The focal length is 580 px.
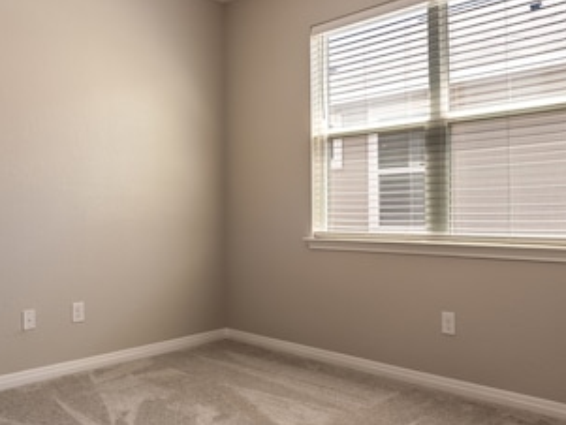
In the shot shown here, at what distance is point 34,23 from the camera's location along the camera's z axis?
10.9 ft

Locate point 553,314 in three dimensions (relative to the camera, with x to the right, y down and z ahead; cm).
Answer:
(128, 48, 273)

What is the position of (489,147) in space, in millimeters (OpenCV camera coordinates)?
(1075, -338, 2988)

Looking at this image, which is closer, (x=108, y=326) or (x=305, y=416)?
(x=305, y=416)

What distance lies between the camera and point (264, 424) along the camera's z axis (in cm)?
269

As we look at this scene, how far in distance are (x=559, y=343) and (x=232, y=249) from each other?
2.35 m

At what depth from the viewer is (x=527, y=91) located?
9.34 feet

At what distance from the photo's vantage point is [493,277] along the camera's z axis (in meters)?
2.93

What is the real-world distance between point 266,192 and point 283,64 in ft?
2.92

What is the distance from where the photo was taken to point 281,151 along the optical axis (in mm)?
3952

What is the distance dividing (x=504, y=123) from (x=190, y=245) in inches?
89.7

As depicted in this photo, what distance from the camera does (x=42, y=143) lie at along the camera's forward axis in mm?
3365

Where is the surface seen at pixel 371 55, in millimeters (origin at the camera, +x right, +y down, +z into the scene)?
(541, -960, 3503)

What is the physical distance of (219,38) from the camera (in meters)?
4.33

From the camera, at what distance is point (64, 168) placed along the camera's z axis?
11.4ft

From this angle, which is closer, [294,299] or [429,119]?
[429,119]

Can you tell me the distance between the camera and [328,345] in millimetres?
3681

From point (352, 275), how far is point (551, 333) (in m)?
1.19

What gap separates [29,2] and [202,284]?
2153 millimetres

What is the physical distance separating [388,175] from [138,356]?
6.54ft
